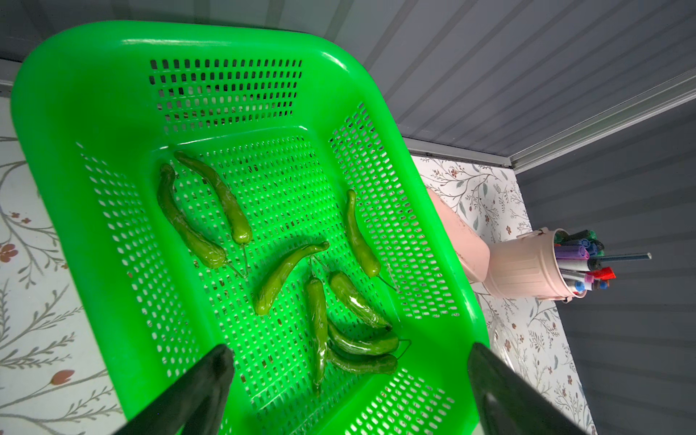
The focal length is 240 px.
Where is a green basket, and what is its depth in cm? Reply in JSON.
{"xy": [94, 75], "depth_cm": 15.4}
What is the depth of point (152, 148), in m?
0.222
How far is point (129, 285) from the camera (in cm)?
13.5
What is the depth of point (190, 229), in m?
0.209
